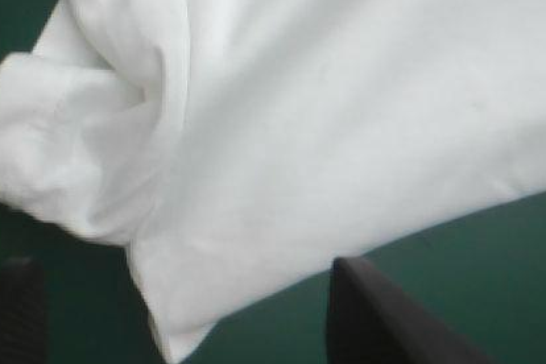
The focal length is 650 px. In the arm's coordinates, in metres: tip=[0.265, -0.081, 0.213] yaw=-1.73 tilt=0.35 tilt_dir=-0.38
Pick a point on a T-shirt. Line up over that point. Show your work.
T-shirt: pixel (323, 46)
Where the gripper would land: (162, 207)
Gap right in the image ≈ 0.064 m
Gap up in the image ≈ 0.062 m
Image right, in the arm's axes = (cos(yaw), sin(yaw)) = (cos(-1.73), sin(-1.73)) = (-0.159, -0.987)
Image up, in the arm's axes = (-sin(yaw), cos(yaw)) = (0.987, -0.159)
Move = gap right × image right + gap up × image up = 0.064 × (-0.159, -0.987) + 0.062 × (0.987, -0.159) = (0.051, -0.073) m
Target = tip + move = (0.265, -0.081) + (0.051, -0.073) = (0.316, -0.154) m
Distance to move = √(0.051² + (-0.073)²) = 0.089 m
Already lined up (within 0.02 m)? 0.089 ≥ 0.02, so no
